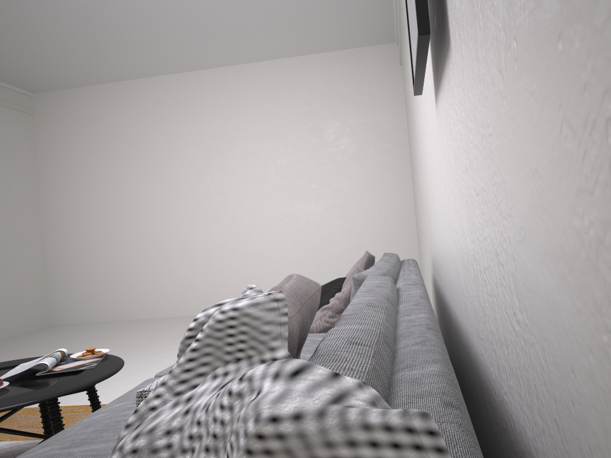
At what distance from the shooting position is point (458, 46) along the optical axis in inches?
41.6

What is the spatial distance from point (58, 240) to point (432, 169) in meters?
6.53

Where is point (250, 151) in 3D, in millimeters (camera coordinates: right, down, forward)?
(-991, -1018, 6862)

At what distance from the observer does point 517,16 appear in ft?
1.84

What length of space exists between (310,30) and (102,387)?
14.0 ft

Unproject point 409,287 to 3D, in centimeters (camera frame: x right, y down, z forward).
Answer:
(28, 19, 177)

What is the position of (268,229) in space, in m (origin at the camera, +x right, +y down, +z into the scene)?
(-0.76, 0.00, 6.83)

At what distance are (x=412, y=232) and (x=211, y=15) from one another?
336cm

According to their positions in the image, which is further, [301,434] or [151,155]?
[151,155]

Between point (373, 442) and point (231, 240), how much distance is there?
6.61m

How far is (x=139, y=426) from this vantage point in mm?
606

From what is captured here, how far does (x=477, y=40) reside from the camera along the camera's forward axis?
83cm

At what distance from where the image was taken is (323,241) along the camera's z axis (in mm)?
6728

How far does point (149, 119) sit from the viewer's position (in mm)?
7067

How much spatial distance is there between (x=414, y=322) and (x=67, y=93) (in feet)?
24.5

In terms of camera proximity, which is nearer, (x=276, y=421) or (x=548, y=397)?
(x=276, y=421)

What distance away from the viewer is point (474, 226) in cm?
106

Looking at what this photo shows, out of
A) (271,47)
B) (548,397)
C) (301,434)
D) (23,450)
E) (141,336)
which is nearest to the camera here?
(301,434)

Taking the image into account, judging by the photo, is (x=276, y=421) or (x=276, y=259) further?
(x=276, y=259)

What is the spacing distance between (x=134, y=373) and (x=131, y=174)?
381cm

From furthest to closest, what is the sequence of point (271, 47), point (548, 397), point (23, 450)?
1. point (271, 47)
2. point (23, 450)
3. point (548, 397)

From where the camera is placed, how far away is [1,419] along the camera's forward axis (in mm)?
2087

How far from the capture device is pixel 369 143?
6637mm
